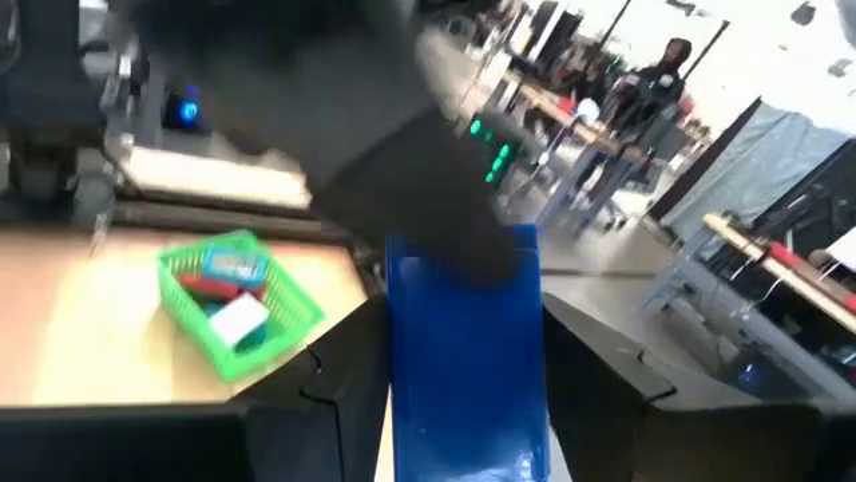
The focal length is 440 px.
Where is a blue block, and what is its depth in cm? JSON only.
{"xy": [468, 328], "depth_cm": 9.3}
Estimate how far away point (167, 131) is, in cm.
223.7
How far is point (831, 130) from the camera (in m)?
3.932
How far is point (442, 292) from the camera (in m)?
0.093
